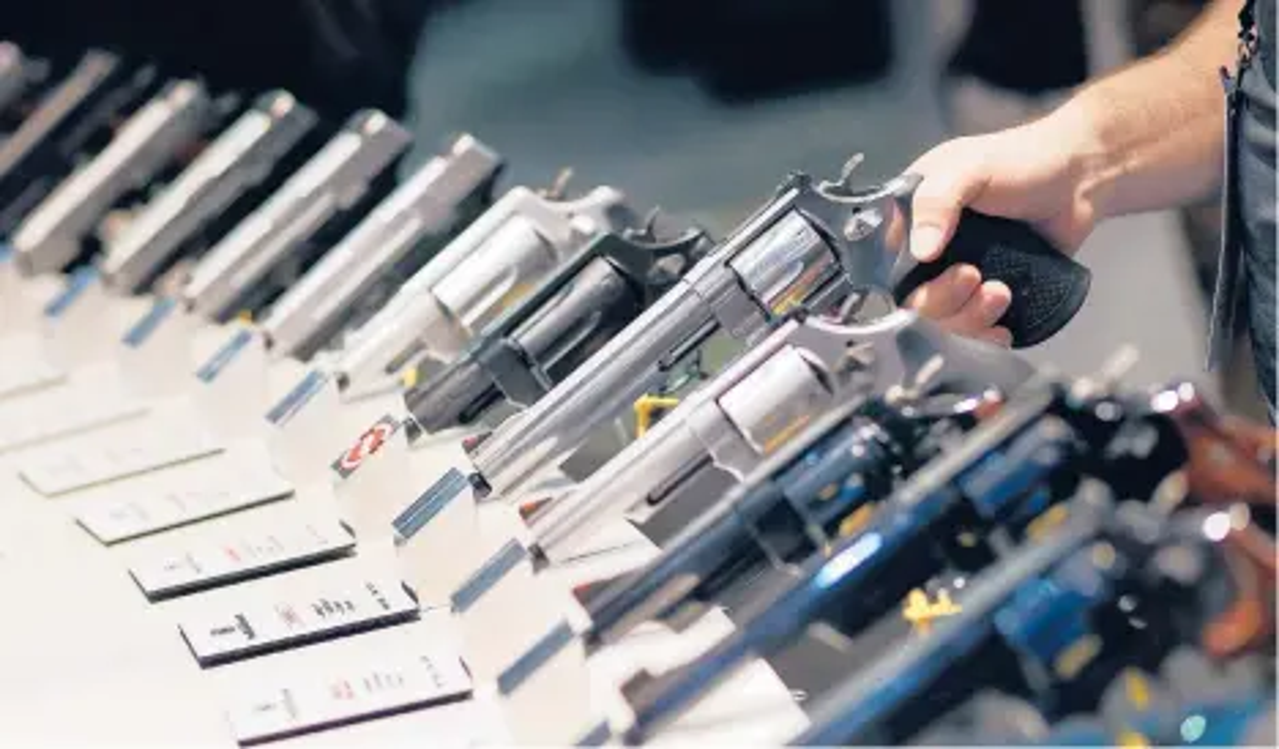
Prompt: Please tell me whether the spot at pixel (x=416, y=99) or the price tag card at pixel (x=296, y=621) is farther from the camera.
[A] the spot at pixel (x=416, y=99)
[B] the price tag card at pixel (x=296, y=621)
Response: [A] the spot at pixel (x=416, y=99)

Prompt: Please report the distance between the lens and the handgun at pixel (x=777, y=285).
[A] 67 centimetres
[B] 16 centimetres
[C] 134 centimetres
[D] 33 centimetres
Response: [C] 134 centimetres

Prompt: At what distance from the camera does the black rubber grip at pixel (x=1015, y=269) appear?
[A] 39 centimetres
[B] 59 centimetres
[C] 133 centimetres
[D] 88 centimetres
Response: [C] 133 centimetres

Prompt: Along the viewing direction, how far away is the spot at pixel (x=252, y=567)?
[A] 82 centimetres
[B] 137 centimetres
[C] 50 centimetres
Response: [B] 137 centimetres

